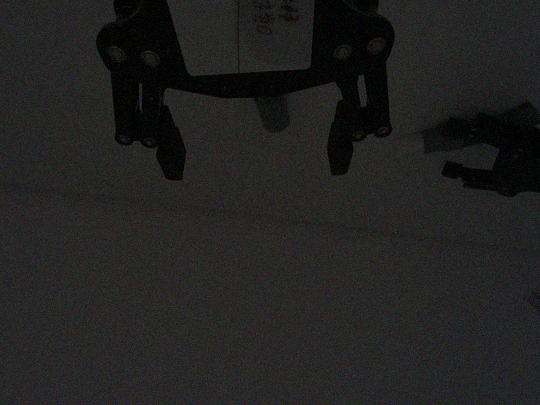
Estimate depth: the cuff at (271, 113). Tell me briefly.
11.4 in or so.
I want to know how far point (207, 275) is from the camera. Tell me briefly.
The camera is 16.9 in from point (207, 275).
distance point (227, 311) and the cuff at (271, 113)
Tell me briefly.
About 9.8 in.
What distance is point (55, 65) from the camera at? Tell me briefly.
It's roughly 11.7 in from the lens.
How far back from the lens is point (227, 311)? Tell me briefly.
16.1 in, roughly.
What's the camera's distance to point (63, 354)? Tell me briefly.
The depth is 13.8 in.
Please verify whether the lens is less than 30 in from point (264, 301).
Yes.
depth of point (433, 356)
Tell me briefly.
Point (433, 356) sits about 16.8 in away.
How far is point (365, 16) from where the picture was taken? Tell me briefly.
I'd say 3.8 in.
